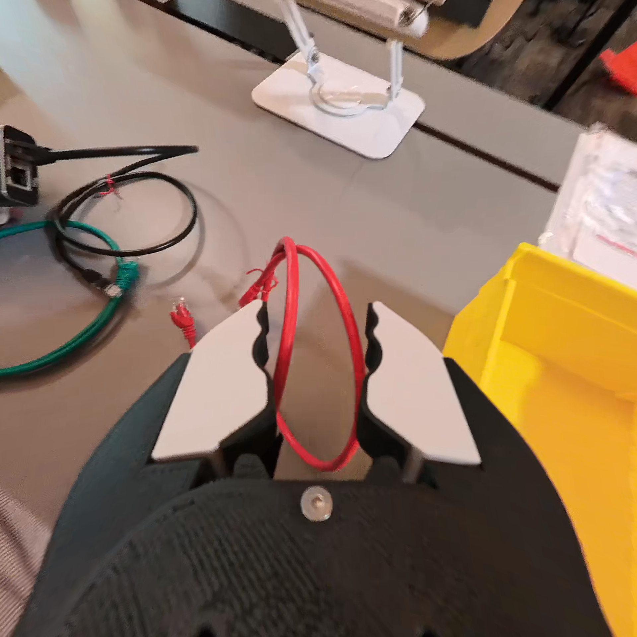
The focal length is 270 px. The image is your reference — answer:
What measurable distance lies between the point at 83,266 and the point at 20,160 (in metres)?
0.098

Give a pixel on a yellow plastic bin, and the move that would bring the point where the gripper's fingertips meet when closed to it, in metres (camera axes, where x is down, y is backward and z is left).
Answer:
[551, 362], offset (0.051, -0.125, -0.236)

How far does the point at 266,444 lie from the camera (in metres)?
0.077

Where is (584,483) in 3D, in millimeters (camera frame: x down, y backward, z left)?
(142, -230, -228)

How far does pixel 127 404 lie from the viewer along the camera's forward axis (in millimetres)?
226

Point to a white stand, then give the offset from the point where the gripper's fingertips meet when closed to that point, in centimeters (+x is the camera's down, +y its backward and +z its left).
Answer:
[344,110], offset (-29.3, -24.0, -3.8)

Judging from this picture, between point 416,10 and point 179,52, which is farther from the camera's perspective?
point 179,52

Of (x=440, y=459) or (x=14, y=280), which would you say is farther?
(x=14, y=280)

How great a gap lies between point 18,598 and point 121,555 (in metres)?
0.261

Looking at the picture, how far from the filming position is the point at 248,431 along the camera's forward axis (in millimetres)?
68

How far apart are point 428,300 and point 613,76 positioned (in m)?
2.931

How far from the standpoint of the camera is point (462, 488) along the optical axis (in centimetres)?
5.7

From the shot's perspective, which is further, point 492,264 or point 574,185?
point 574,185

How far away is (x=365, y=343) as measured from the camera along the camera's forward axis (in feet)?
0.863

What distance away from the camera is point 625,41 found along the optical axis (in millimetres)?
2144

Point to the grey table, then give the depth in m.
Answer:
(344,193), 0.337 m

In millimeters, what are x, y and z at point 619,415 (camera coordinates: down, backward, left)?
(92, -254, -286)

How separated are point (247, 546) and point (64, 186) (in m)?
0.426

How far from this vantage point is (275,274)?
0.286 metres

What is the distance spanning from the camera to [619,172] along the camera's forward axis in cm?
38.9
